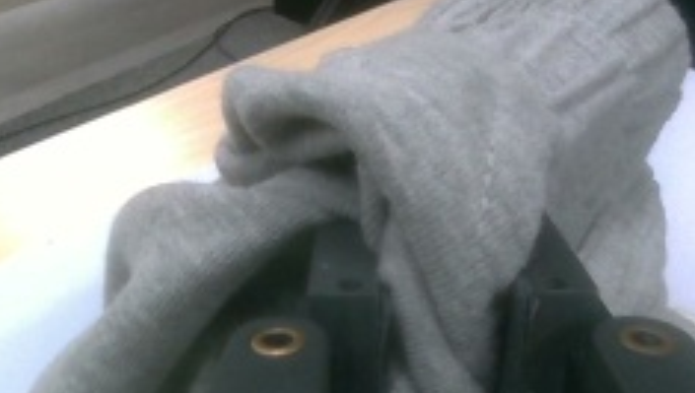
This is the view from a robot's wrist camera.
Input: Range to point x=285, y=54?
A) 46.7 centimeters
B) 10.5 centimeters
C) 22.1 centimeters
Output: A
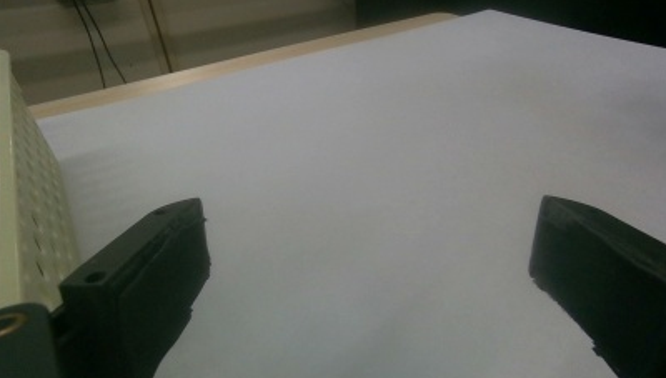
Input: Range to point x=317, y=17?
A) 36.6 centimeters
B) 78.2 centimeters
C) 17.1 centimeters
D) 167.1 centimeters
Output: D
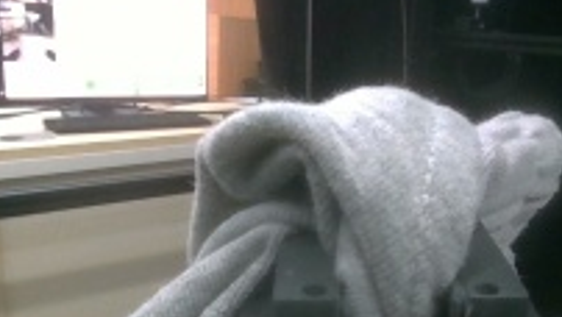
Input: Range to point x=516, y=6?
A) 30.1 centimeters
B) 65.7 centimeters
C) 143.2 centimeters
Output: C
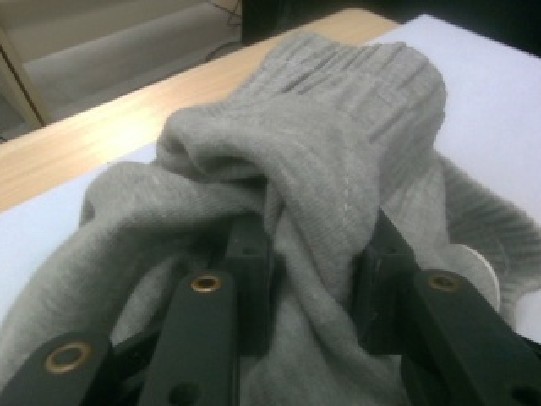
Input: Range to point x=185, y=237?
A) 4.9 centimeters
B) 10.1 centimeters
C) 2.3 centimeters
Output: B
